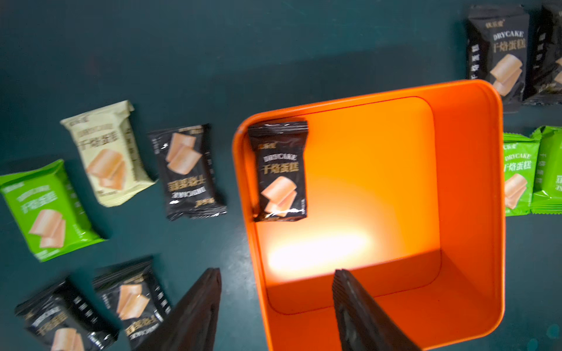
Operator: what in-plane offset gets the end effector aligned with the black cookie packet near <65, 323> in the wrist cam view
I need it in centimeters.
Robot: 19.0 to the left; 10.5 down
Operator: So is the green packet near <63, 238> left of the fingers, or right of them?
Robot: left
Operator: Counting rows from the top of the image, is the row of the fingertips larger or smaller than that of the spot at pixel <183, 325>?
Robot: smaller
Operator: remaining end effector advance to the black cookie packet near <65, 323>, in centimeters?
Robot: 3.6
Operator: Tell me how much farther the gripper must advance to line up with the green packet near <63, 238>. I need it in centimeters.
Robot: 6.3
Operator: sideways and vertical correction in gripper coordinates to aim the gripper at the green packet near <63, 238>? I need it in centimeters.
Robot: 18.3 to the left; 3.5 down
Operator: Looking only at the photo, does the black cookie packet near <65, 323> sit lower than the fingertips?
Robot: yes
